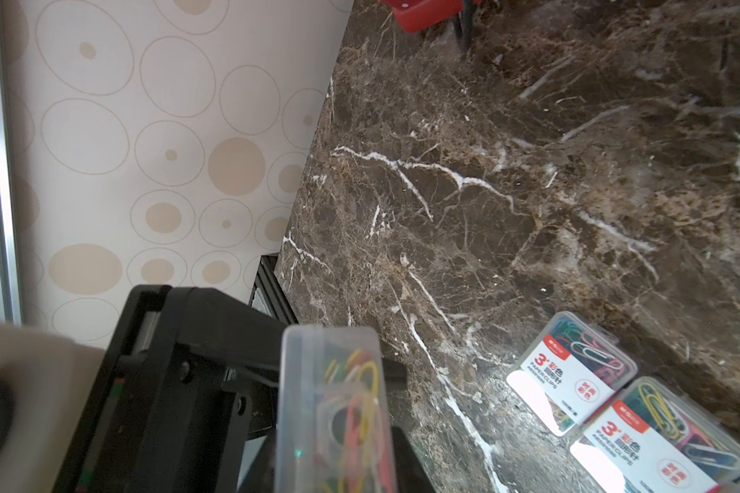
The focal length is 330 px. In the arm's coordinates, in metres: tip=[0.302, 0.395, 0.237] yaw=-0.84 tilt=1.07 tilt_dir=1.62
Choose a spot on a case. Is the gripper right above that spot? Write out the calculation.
Case: pixel (335, 450)
Where the gripper would land: (596, 368)
Offset right in the picture: about 0.023 m, ignoring height (the point only appears left of the landing spot because of the viewpoint)
Offset up in the picture: about 0.010 m, ignoring height (the point only appears below the landing spot because of the viewpoint)
Picture right, in the arm's axes = (cos(yaw), sin(yaw)) = (cos(-0.84), sin(-0.84)) = (0.667, -0.745)
Picture up, in the arm's axes = (-sin(yaw), cos(yaw)) = (0.745, 0.667)
Move = offset right * picture right + offset up * picture up = 0.023 * (0.667, -0.745) + 0.010 * (0.745, 0.667) = (0.023, -0.010) m
Target = tip + move = (0.302, 0.395) + (0.023, -0.010) = (0.325, 0.385) m
Length of the move = sqrt(0.023^2 + (-0.010)^2) = 0.025 m
Lined up (within 0.02 m)? 0.025 >= 0.02, so no
